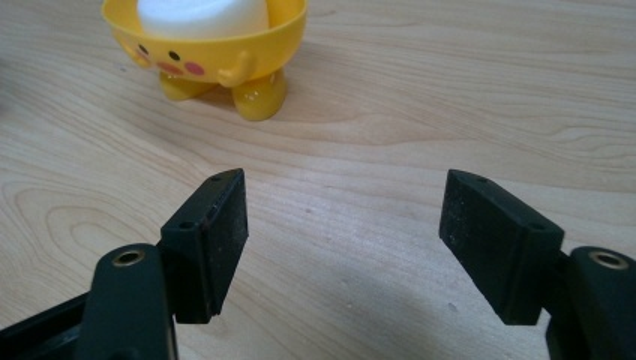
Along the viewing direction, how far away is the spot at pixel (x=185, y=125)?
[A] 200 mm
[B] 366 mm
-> A
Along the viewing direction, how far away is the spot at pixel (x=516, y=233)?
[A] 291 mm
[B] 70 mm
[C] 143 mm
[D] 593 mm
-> B
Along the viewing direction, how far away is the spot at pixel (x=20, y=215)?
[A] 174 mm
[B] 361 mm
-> A
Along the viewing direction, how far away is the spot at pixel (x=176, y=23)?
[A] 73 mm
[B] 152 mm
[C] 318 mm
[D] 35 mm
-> B
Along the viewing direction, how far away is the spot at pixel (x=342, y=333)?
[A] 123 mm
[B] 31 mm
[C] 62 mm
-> A
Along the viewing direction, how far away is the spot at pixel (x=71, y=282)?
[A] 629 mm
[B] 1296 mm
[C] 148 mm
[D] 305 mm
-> C
